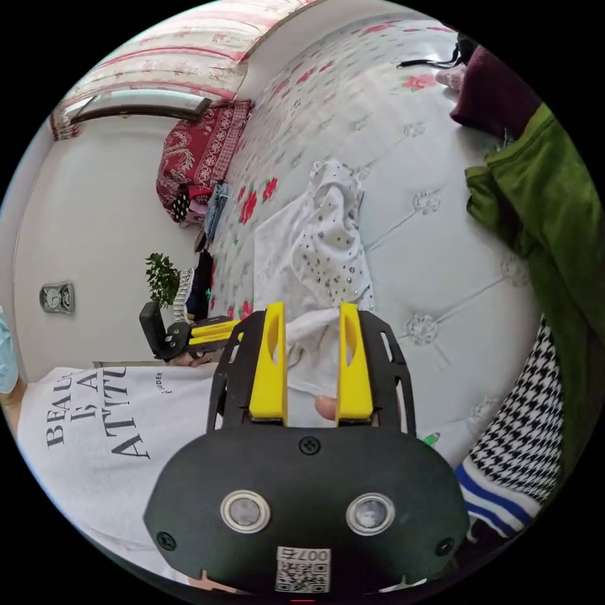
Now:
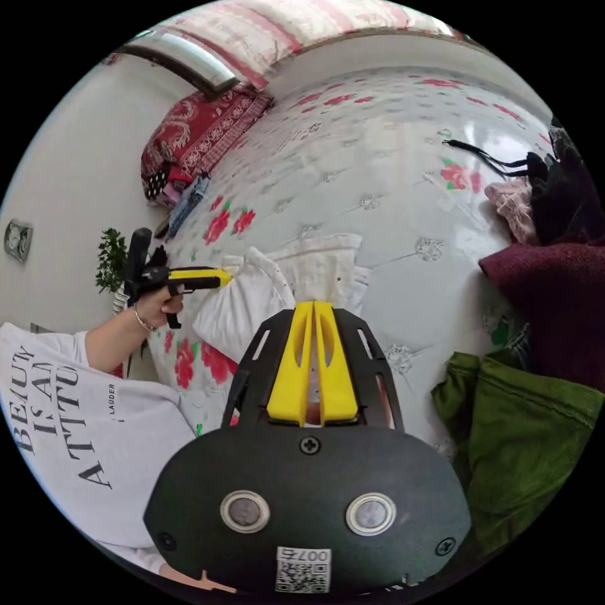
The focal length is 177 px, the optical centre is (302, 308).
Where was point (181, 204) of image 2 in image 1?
[210, 212]
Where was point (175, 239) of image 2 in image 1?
[215, 240]
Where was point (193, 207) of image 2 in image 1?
[221, 208]
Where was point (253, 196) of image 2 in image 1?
[270, 170]
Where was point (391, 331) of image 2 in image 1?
[411, 188]
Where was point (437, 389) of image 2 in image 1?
[469, 205]
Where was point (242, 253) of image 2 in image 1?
[276, 208]
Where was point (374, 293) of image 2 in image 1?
[386, 172]
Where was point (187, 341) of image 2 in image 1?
[247, 304]
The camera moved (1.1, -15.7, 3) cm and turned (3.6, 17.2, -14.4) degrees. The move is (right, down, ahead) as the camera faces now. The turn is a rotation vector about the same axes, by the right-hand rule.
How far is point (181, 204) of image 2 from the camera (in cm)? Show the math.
Match in image 1: (210, 212)
Lens distortion: too large to triangulate
Estimated depth ≈ 93.8 cm
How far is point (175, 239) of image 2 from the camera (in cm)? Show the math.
Match in image 1: (215, 240)
Lens distortion: too large to triangulate
Estimated depth ≈ 95.3 cm
